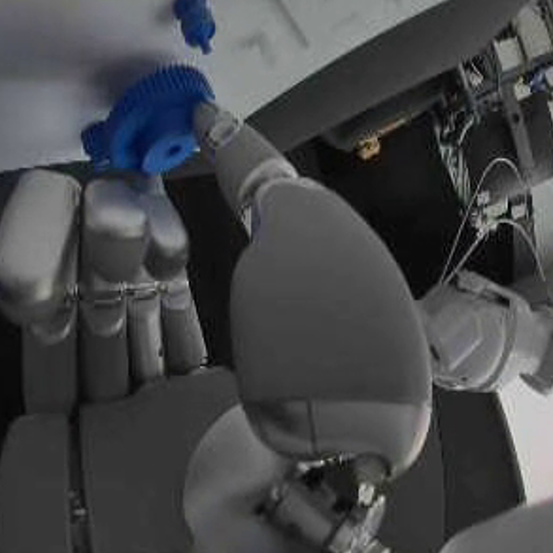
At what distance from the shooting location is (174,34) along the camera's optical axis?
8.3 centimetres

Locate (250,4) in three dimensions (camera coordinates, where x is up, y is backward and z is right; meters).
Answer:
(0.097, -0.088, -0.006)

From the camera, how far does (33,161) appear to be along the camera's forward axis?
0.330 ft

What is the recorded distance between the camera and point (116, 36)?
0.066 metres

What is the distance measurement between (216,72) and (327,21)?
0.072 metres

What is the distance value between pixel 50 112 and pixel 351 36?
203 mm

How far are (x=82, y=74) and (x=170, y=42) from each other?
1.68 inches

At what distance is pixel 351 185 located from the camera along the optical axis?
105.84 inches

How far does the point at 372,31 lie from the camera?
0.157 meters

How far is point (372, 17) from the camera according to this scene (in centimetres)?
13.5

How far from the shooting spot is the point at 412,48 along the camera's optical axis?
0.243 meters

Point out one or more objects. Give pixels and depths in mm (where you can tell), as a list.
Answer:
- gear (150, 121)
- small blue peg (195, 16): 68 mm

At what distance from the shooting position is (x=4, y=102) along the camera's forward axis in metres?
0.052

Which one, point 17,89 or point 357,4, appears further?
point 357,4

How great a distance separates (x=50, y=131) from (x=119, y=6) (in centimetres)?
7.9

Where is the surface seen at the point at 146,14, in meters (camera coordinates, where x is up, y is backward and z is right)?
(0.078, -0.064, -0.044)

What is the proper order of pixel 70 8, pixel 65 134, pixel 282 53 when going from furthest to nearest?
pixel 282 53 > pixel 65 134 > pixel 70 8
